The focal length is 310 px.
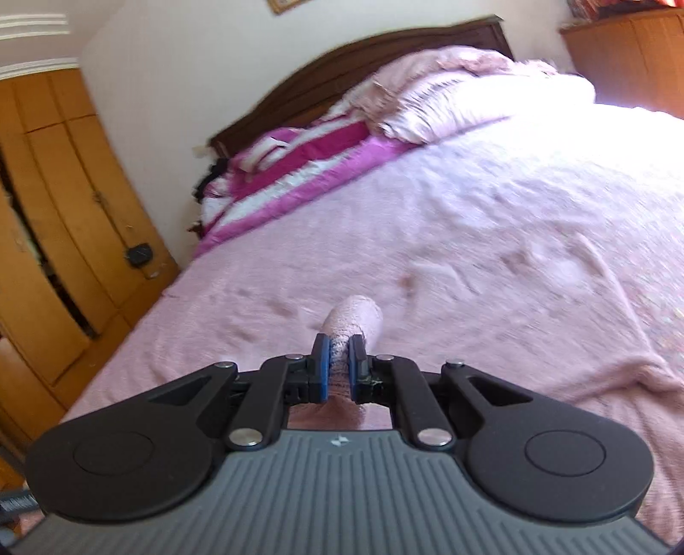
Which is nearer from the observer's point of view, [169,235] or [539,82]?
[539,82]

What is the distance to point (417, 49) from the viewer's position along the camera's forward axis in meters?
1.619

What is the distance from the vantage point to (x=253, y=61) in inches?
70.24

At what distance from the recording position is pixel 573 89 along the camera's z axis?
34.61 inches

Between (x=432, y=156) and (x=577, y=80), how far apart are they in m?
0.823

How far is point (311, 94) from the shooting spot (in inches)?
71.61

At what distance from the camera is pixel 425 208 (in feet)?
1.855

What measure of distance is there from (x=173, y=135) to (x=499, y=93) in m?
2.217

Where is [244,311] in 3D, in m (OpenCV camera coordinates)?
(-0.169, 0.078, 0.538)

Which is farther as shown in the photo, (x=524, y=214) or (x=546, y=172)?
(x=546, y=172)

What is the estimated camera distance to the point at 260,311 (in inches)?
19.76

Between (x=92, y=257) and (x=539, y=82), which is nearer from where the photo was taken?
(x=539, y=82)

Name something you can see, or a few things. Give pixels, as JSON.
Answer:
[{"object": "garment", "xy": [352, 318]}]

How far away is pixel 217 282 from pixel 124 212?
6.594ft

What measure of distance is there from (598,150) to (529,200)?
256 millimetres

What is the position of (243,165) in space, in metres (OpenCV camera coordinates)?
(-0.586, -0.603, 1.791)

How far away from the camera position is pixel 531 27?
1406mm

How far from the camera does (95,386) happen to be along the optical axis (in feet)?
1.851
